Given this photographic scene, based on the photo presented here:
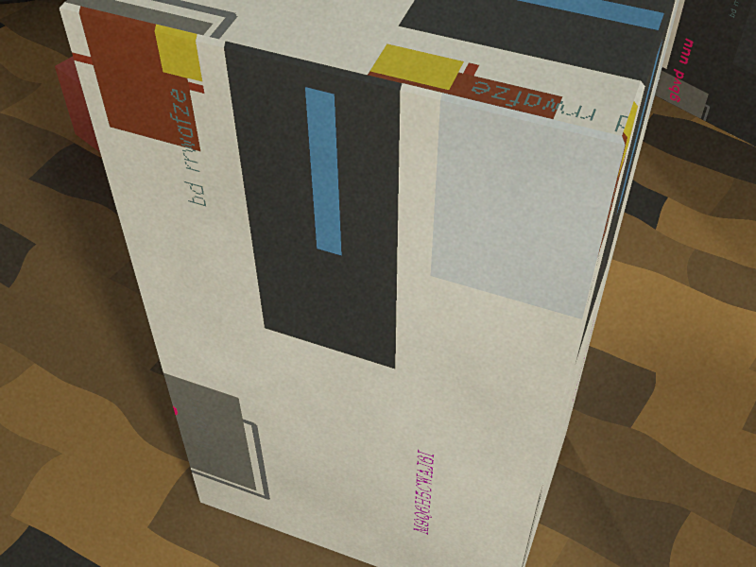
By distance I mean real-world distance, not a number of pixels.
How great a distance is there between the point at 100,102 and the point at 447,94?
0.068 m

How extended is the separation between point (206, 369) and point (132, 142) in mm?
70

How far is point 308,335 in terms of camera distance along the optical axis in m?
0.211

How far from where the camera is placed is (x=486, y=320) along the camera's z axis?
185 mm

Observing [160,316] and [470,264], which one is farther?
[160,316]

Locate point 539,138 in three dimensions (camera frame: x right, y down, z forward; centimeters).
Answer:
(2.4, -2.2, 14.9)

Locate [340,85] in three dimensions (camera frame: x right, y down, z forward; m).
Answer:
(-0.006, -0.031, 0.156)

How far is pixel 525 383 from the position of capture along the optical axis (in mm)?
195

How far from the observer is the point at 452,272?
17.9 centimetres

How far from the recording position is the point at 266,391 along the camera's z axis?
0.771 ft

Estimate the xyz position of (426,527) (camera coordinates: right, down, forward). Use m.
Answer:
(0.012, 0.062, 0.255)

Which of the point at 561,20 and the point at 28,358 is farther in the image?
the point at 28,358

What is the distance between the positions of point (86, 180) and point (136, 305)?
0.069 metres

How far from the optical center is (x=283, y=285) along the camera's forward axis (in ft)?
0.660

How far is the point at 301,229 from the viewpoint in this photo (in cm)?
18.6

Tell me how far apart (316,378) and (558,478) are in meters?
0.113

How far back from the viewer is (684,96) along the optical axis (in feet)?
1.344

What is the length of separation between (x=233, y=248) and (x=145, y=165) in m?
0.024

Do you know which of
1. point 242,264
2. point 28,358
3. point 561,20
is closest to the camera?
point 561,20

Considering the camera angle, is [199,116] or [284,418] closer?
[199,116]

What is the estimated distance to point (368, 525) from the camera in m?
0.267

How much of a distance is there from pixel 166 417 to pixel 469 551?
4.44 inches

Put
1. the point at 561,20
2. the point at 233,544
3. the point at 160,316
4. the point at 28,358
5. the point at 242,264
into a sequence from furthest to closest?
the point at 28,358 → the point at 233,544 → the point at 160,316 → the point at 242,264 → the point at 561,20
